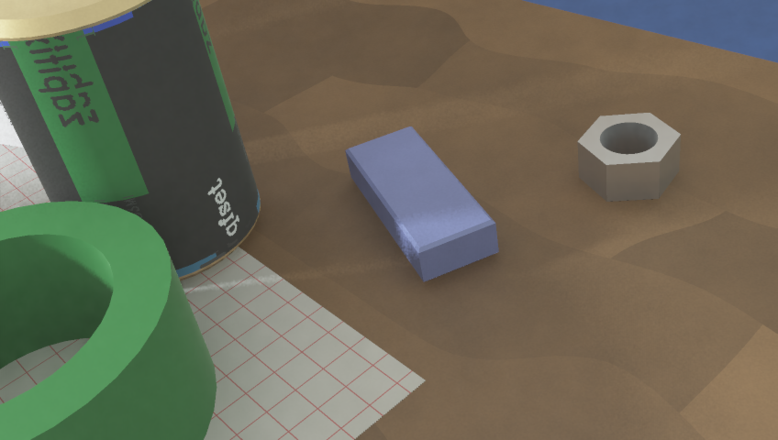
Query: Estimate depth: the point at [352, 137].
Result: roughly 0.397 metres
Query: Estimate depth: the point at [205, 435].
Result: roughly 0.278 metres
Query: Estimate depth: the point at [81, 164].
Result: roughly 0.299 metres
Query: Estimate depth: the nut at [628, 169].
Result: roughly 0.324 metres
